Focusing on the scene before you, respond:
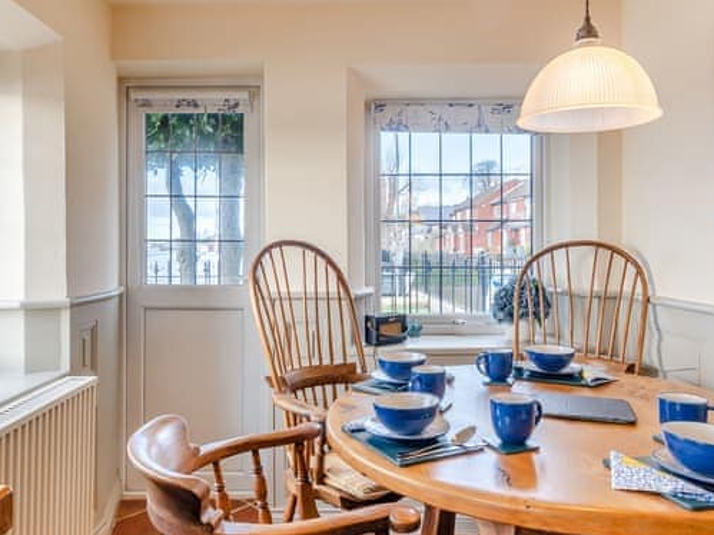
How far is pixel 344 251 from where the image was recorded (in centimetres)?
265

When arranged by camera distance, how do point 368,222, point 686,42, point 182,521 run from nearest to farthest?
1. point 182,521
2. point 686,42
3. point 368,222

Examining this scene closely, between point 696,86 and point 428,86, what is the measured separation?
125 centimetres

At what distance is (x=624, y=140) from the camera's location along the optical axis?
2.64 meters

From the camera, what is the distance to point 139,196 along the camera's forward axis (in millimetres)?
2848

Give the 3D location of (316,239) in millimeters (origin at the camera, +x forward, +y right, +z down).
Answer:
(2649, -199, -143)

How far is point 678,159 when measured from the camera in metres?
2.25

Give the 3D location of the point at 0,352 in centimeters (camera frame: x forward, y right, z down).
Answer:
(214, -142, 33)

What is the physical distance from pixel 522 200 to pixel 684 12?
120 centimetres

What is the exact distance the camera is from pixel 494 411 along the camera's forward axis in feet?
4.05

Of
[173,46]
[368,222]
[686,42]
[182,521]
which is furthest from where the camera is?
[368,222]

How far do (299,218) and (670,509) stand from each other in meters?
1.99

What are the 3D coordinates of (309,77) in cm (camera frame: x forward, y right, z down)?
(263, -24, -94)

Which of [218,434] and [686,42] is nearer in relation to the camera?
[686,42]

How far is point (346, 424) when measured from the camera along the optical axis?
143cm

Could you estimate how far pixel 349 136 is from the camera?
2704 millimetres

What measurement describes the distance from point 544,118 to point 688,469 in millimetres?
1184

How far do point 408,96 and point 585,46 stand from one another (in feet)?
5.14

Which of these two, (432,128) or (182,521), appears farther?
(432,128)

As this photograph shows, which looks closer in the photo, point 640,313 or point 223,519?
point 223,519

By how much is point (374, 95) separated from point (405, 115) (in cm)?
21

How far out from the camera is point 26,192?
83.7 inches

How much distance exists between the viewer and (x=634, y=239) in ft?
8.46
